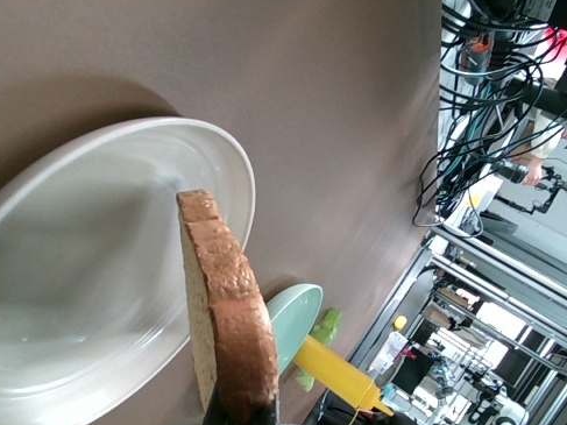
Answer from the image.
Looking through the camera, the beige plate at 49,300 is about 21.5 cm away.
Looking through the camera, the bread slice at 228,312 is about 13.5 cm away.
Looking through the camera, the spot at pixel 332,356 is about 66.5 cm away.
Looking through the camera, the spot at pixel 23,135 is about 17.4 cm away.
Looking through the camera, the spot at pixel 361,117 is about 45.6 cm away.
Looking through the camera, the spot at pixel 339,304 is about 86.4 cm away.
Measured from the camera, the spot at pixel 448,125 is 81.6 cm away.
From where the picture was taken, the spot at pixel 388,68 is about 44.6 cm away.
